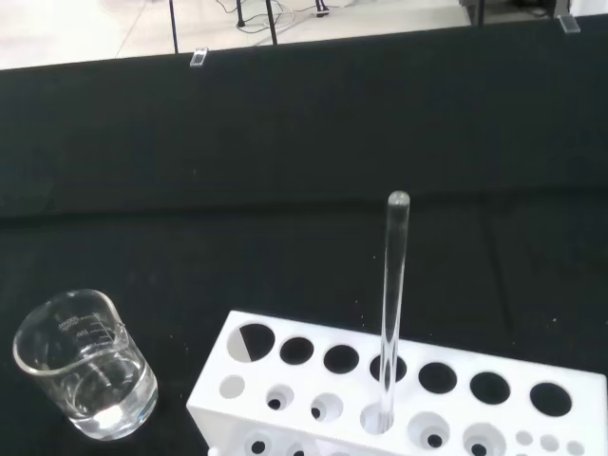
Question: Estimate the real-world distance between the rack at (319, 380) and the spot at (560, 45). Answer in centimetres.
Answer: Just about 58.6 centimetres.

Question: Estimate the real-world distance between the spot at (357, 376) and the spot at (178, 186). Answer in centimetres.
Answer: Just about 35.9 centimetres.

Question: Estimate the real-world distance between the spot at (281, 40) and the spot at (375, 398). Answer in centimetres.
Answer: Just about 229.2 centimetres.

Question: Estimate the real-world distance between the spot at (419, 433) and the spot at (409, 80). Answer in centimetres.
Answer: Just about 49.7 centimetres.

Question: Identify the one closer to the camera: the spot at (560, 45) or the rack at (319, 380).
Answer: The rack at (319, 380) is the nearer one.

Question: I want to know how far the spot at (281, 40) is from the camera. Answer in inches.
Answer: Roughly 95.9 inches from the viewpoint.

